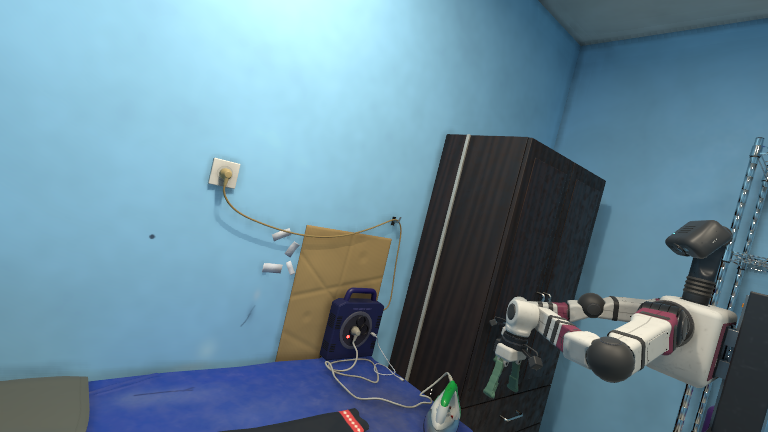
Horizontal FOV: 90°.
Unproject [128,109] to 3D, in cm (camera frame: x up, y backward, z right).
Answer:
(29.1, -104.9, -69.8)

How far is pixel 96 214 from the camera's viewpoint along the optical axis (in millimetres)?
1048

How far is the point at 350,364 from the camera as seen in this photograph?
156.2 centimetres

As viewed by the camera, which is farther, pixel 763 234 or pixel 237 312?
pixel 763 234

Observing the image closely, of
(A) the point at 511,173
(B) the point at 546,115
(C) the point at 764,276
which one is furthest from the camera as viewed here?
(B) the point at 546,115

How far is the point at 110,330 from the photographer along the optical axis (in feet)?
3.67

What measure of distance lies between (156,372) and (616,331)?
4.306ft

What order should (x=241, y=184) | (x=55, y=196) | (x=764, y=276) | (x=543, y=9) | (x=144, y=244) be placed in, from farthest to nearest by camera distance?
1. (x=543, y=9)
2. (x=764, y=276)
3. (x=241, y=184)
4. (x=144, y=244)
5. (x=55, y=196)

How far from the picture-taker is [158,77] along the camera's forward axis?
107.8cm

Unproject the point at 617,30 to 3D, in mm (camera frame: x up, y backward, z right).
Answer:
(1058, -2189, 1331)

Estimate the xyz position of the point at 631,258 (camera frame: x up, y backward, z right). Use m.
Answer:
(-0.227, -2.055, 1.325)

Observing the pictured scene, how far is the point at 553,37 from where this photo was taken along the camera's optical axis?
2249 mm

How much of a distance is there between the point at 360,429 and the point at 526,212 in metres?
1.01

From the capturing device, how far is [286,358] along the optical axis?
1493 millimetres

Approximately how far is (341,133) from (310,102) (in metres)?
0.17

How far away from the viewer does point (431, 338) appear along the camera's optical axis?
5.621ft

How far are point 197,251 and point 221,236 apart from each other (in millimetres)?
85

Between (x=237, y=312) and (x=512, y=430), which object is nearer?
(x=237, y=312)

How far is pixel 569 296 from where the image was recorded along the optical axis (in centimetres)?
197.0

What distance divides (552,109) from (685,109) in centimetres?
66.0

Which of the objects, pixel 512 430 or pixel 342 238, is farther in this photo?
pixel 512 430

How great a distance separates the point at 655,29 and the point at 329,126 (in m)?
1.93

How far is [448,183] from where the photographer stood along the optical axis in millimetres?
1776
